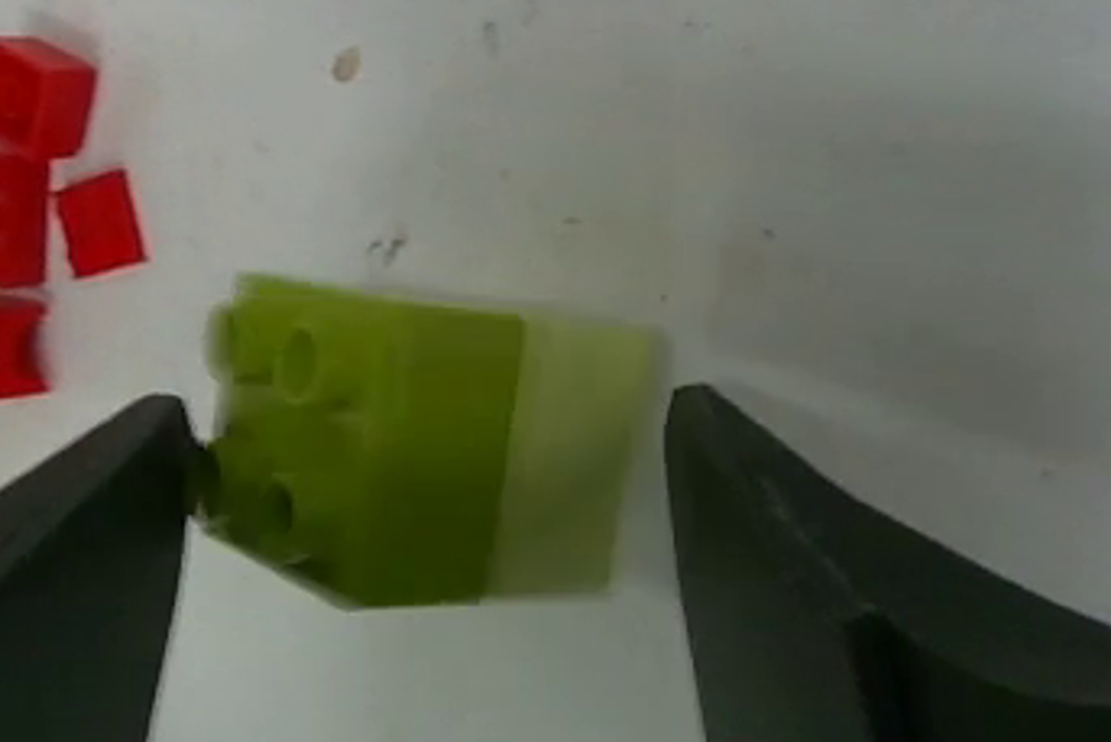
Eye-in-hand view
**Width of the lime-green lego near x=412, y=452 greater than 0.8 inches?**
yes

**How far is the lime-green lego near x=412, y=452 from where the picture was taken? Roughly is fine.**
0.13 metres from the camera.

